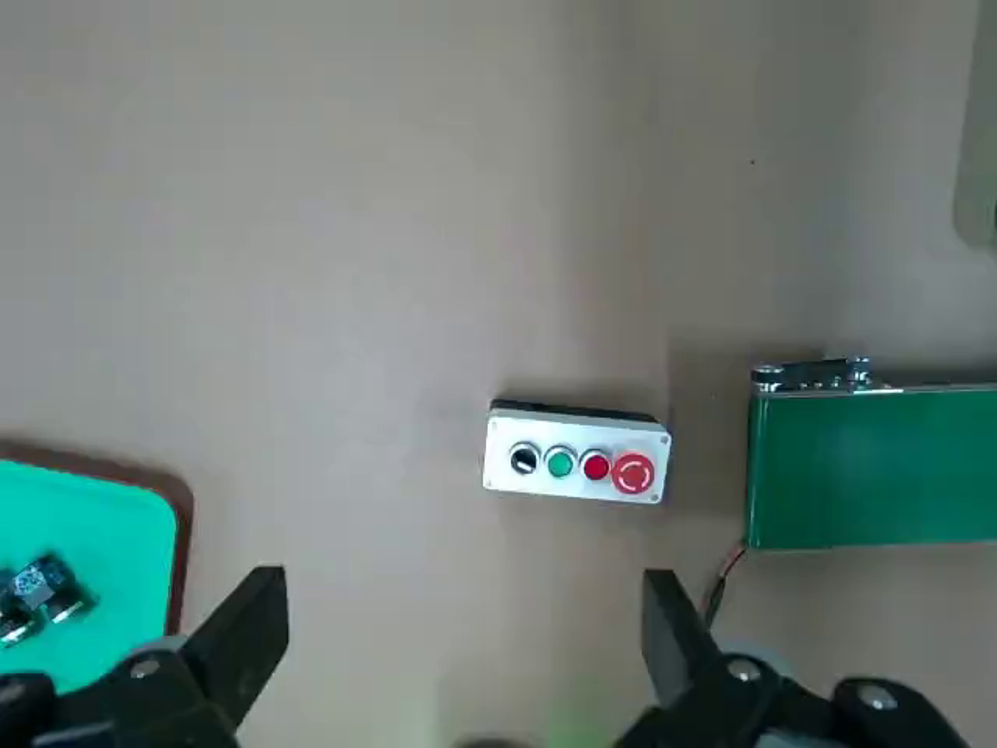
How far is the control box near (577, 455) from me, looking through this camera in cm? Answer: Approx. 55.7cm.
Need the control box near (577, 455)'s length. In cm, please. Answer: Approx. 17.0cm.
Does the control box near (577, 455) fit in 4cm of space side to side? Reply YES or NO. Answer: NO.
